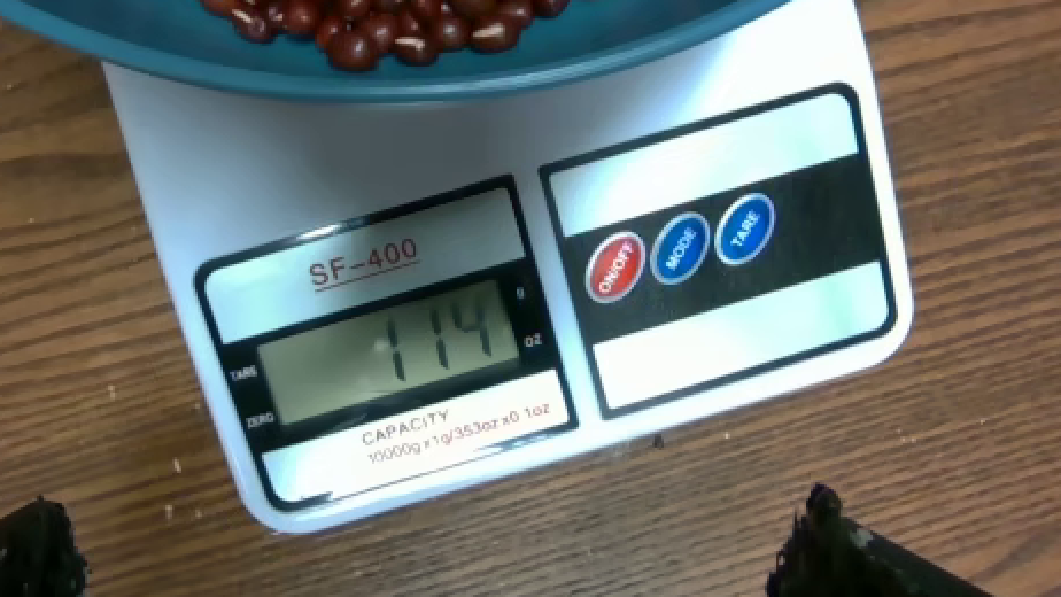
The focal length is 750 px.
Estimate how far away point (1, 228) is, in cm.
17.1
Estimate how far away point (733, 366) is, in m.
0.162
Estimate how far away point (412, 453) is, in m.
0.160
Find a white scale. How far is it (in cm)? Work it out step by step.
Position in the image: (501, 281)
Endpoints: (175, 305), (888, 168)
Size in the image = sqrt((888 - 175)**2 + (305 - 168)**2) = 726 px
True size ~ 15.2 cm
Depth = focal length * true size / size in the image = 750 * 15.2 / 726 = 15.7 cm
